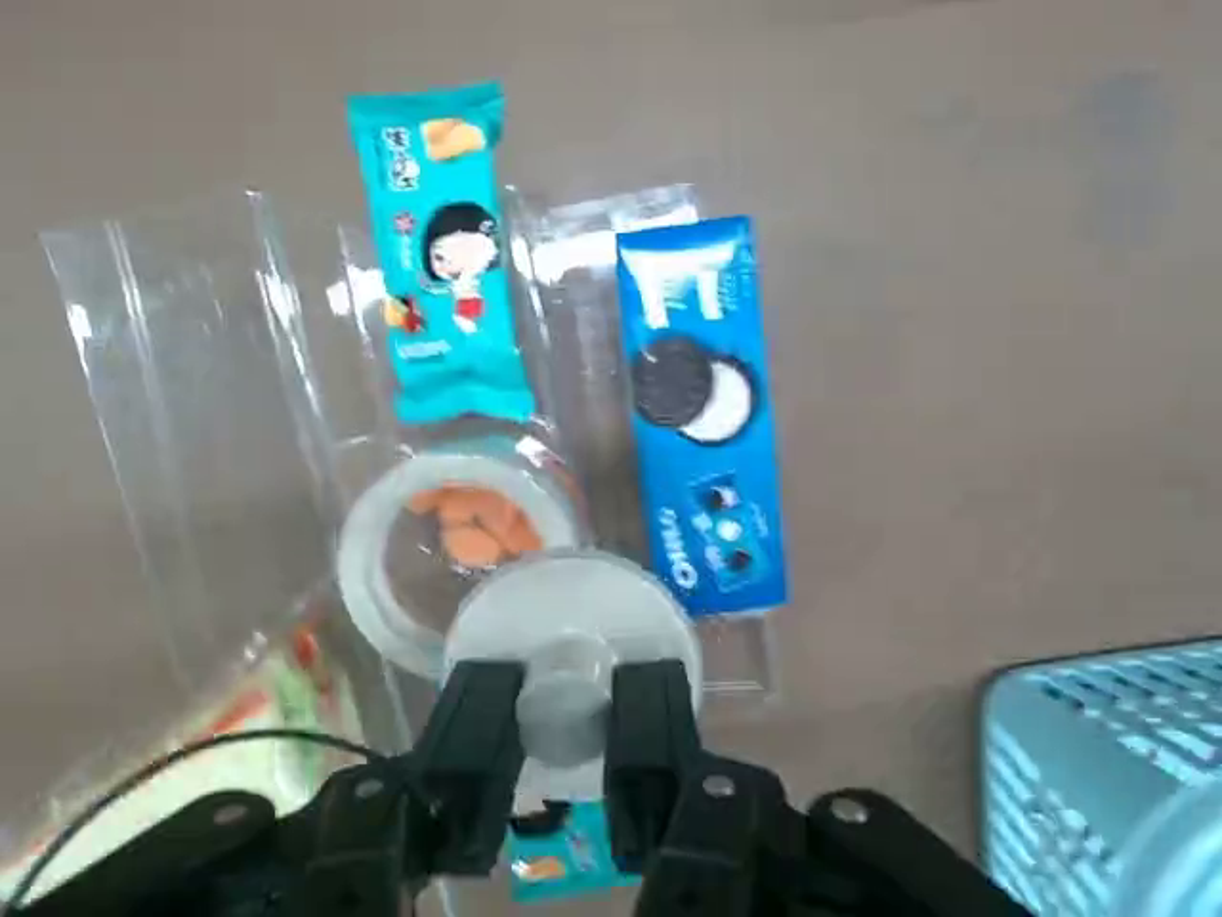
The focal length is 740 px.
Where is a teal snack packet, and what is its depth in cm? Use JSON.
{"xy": [426, 144], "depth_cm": 26.6}
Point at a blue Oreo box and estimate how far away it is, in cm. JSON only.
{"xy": [690, 295], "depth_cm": 31.8}
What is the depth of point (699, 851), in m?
0.085
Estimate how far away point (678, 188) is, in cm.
39.3
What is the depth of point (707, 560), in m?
0.337
